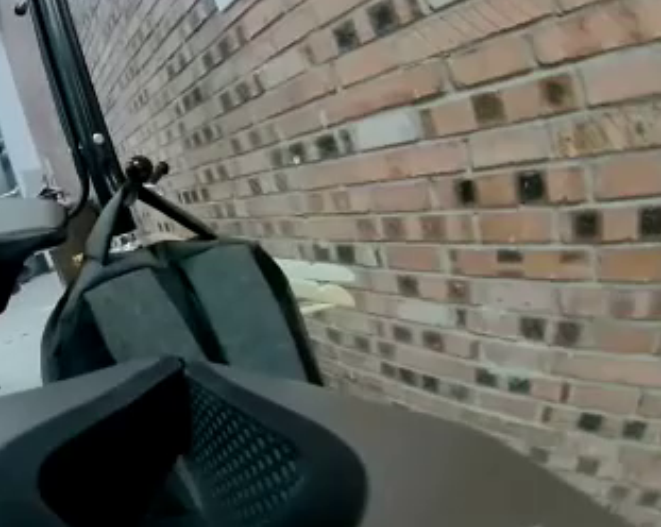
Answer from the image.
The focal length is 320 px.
Question: Which is closer to the camera if you compare the spot at pixel [211, 432] and the spot at pixel [273, 211]?
Answer: The spot at pixel [211, 432] is the nearer one.

Question: Can you tell how far the spot at pixel [387, 228] is from the camera?
Answer: Close to 25.7 inches.

Question: Tell me the distance between the camera and the spot at pixel [436, 300].
Answer: About 26.1 inches.

Question: Which one is more distant from the lens: the spot at pixel [292, 296] or the spot at pixel [421, 192]?
Answer: I think the spot at pixel [421, 192].

Question: what is distance of the spot at pixel [73, 245] to the camera
Answer: Estimated at 64.8 inches.

